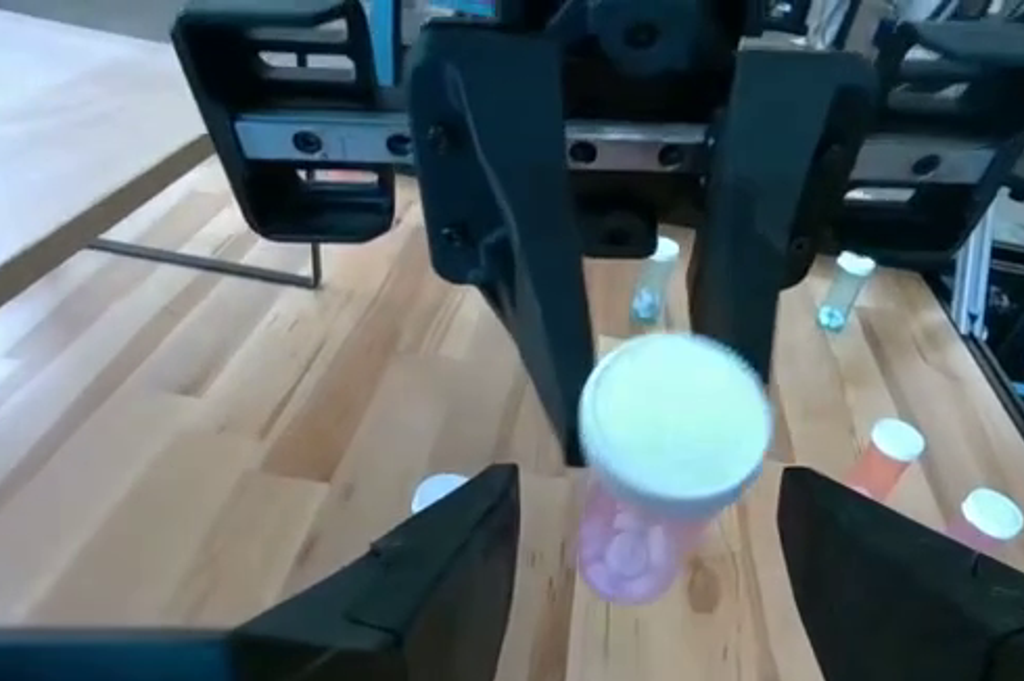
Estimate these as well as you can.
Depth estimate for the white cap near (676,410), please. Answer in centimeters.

It's roughly 8.7 cm from the lens.

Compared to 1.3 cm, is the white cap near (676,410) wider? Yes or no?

Yes.

